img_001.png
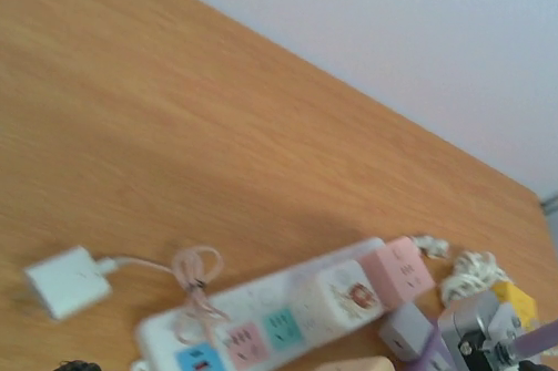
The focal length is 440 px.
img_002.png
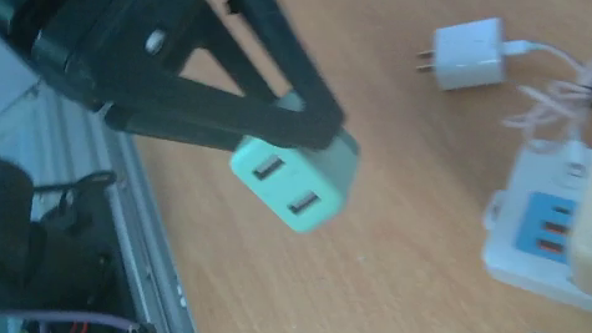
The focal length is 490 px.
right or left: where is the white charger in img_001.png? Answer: left
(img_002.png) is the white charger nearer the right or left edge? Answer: right
